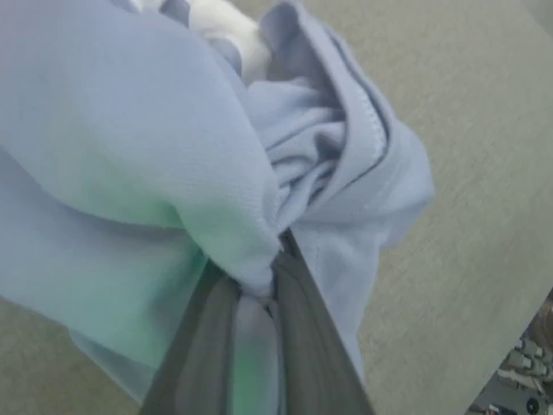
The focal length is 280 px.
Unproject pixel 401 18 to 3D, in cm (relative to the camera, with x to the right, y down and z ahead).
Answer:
(12.9, -19.7, 29.9)

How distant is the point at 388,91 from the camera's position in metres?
0.26

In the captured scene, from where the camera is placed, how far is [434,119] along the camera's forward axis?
270mm

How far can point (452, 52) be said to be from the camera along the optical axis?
0.31 meters

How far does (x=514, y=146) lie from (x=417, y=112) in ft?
0.36

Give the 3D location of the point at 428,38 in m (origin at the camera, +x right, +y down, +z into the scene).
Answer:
(0.157, -0.175, 0.302)

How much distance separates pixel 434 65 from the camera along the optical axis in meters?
0.29

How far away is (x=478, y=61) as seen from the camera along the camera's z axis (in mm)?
312

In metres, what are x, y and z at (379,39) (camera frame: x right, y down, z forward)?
(0.098, -0.161, 0.275)

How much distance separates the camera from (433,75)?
0.939 feet

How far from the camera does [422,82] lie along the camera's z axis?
0.910ft

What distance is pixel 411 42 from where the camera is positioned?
29.0 cm

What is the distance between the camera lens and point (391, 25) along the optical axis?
0.29 meters
